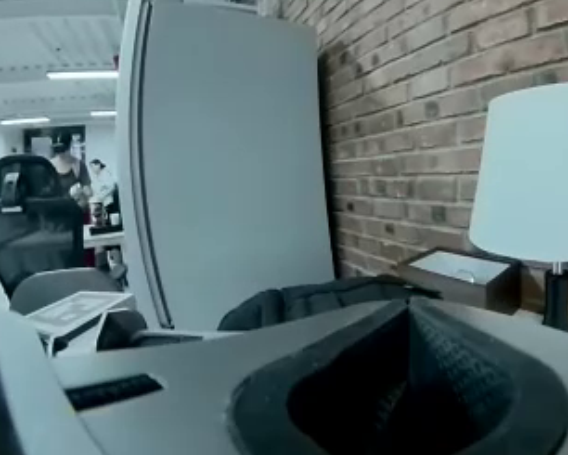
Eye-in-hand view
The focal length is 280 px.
Of the point at [479, 223] and the point at [470, 299], the one with the larger depth is the point at [470, 299].
Of the point at [322, 294] and the point at [342, 166], the one with the larger depth is the point at [342, 166].
Of the point at [216, 290] and the point at [505, 10], the one with the larger depth is the point at [216, 290].
From where the picture was taken, the point at [192, 103] is about 0.717 m away.
From the point at [216, 290] to the point at [479, 223] it is 0.706 m.
